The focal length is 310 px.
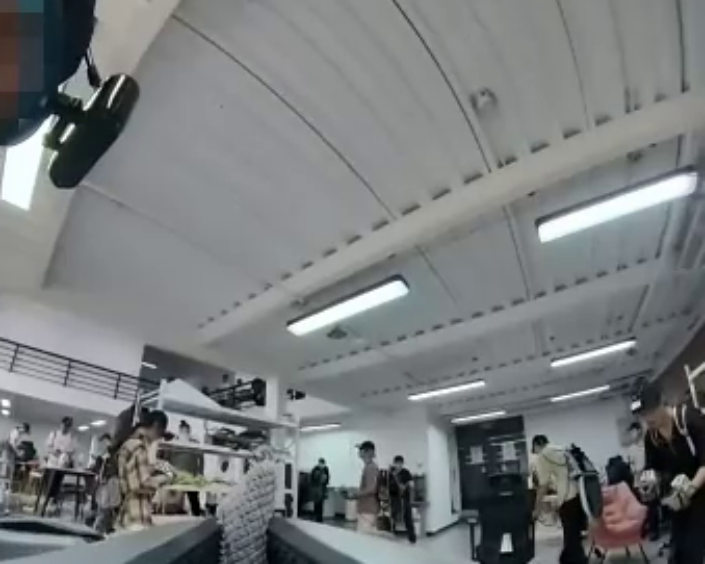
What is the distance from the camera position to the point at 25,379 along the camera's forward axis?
2.999 m

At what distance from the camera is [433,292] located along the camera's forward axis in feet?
11.436

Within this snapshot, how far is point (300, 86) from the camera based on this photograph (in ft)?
5.386

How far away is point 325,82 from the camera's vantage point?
165.0 cm

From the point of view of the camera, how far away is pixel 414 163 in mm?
2165

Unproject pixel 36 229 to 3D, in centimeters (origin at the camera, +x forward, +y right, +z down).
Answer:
(182.2, -255.0, -63.4)

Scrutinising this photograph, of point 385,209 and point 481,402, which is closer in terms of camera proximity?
point 385,209

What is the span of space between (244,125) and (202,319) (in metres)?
2.453

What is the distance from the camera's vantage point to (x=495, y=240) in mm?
2874

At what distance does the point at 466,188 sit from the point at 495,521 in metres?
2.626

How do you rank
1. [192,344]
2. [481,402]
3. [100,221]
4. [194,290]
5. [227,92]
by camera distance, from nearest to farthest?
[227,92] → [100,221] → [194,290] → [192,344] → [481,402]

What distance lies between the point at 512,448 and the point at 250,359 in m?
4.687

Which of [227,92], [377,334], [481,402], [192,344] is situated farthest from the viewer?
[481,402]

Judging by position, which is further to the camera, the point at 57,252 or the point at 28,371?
the point at 28,371

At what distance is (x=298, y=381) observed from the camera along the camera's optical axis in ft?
14.983

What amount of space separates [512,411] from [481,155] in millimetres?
4697

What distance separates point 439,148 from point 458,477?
5.330m

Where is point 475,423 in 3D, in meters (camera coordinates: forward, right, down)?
(5.395, 2.324, 2.387)

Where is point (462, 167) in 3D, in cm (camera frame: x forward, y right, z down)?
(222.2, 75.6, -77.4)

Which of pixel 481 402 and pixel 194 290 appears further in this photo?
pixel 481 402

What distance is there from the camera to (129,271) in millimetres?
2547

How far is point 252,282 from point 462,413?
4.255 meters

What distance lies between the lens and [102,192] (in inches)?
69.84
